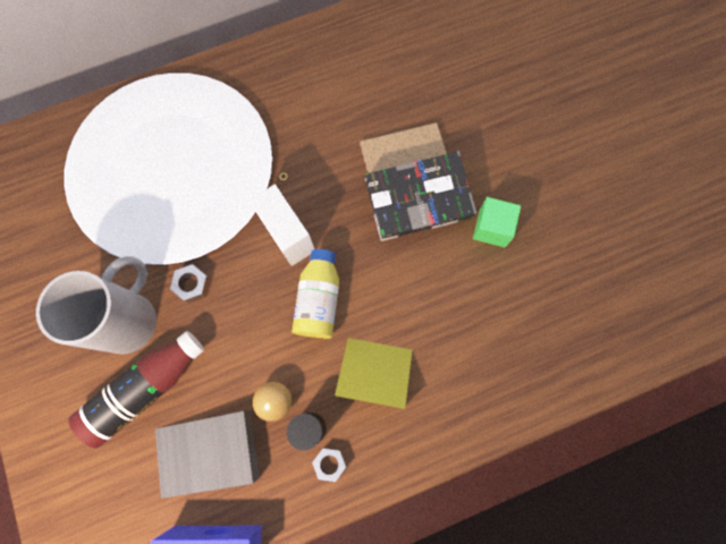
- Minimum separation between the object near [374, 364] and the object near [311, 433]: 1.2 inches
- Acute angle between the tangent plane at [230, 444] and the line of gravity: 73°
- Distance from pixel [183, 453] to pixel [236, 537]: 4.5 inches
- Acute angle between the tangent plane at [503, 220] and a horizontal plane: 0°
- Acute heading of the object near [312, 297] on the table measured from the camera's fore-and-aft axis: 11°
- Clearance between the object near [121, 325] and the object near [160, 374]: 0.8 inches
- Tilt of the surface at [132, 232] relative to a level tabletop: 11°
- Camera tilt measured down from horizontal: 76°
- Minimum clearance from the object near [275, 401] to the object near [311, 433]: 0.5 inches
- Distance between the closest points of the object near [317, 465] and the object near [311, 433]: 0.3 inches
